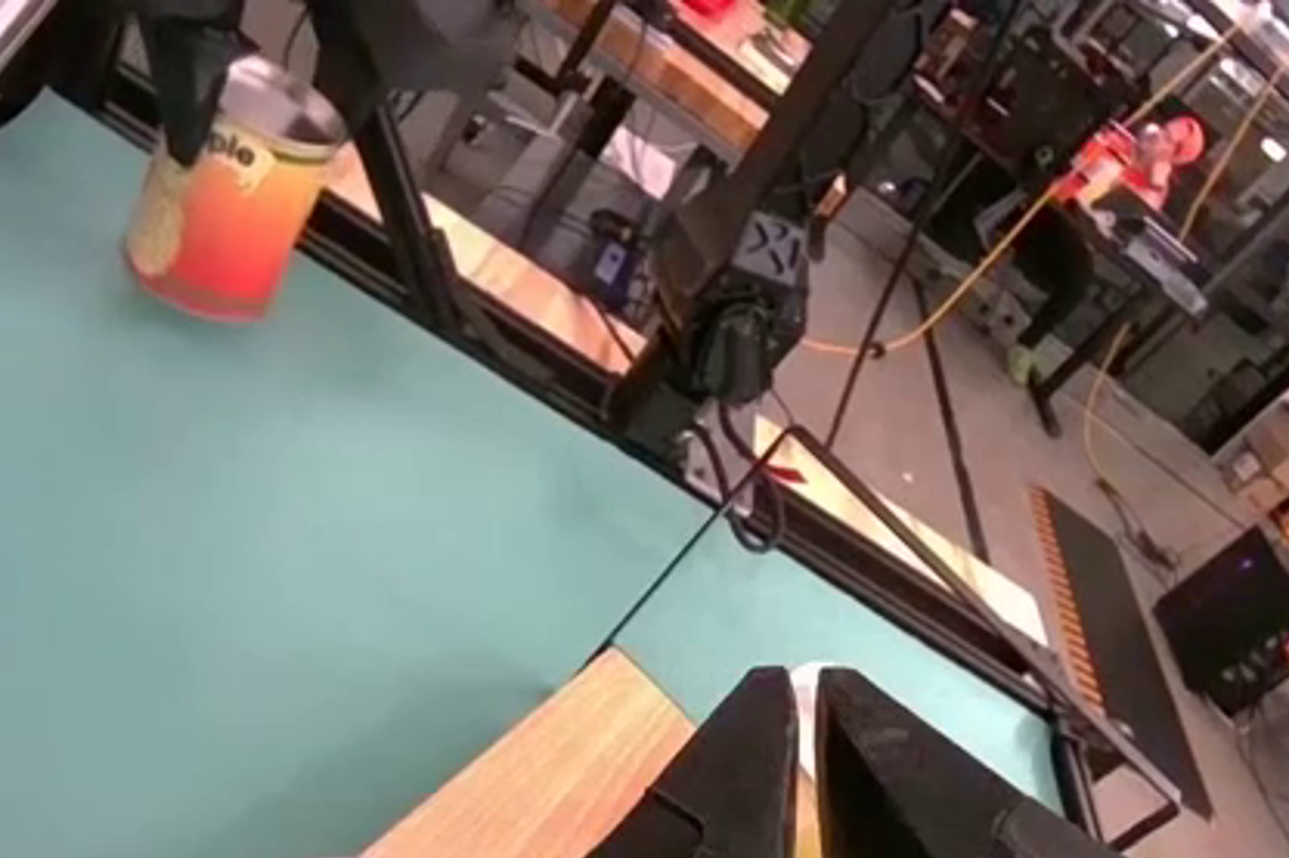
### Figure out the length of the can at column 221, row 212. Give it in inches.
About 4.6 in

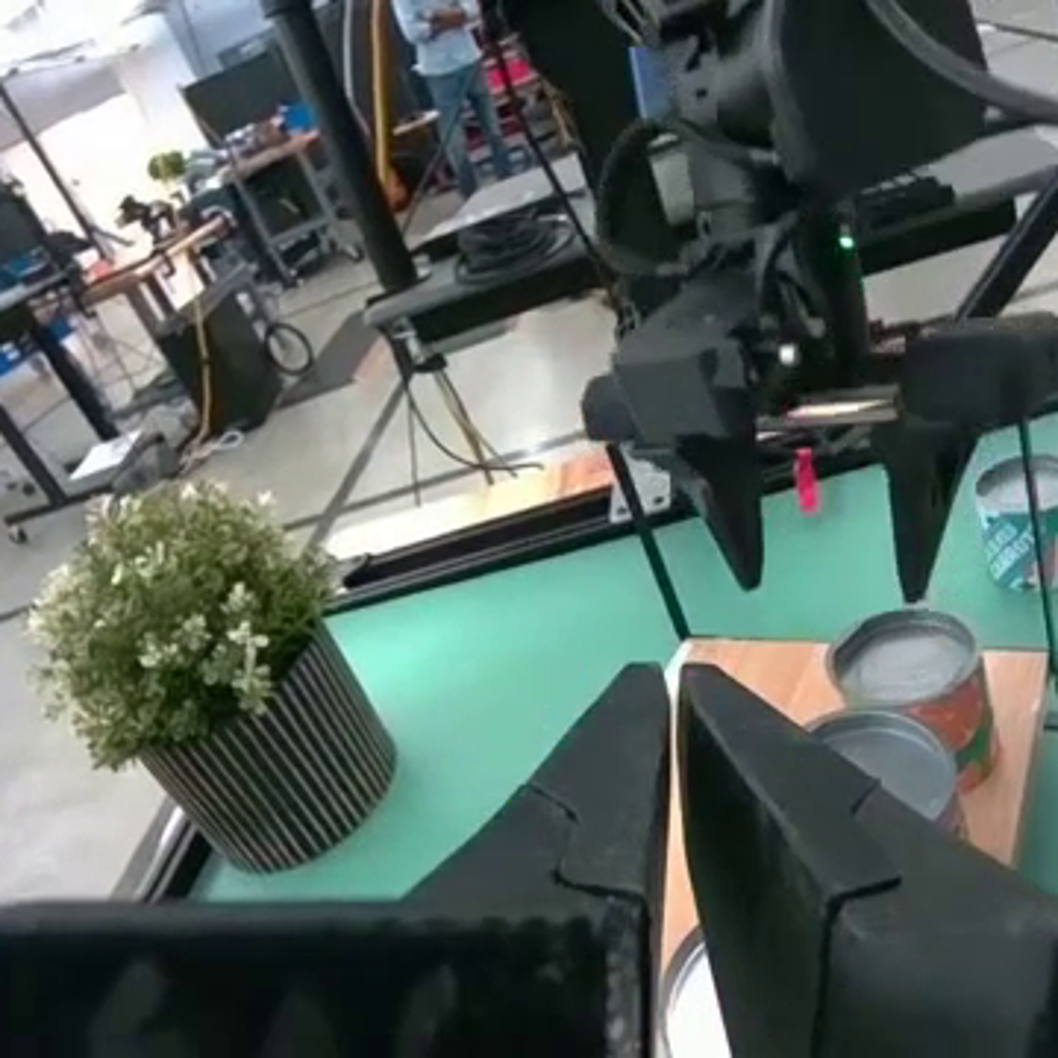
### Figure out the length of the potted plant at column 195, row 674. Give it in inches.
About 9.0 in

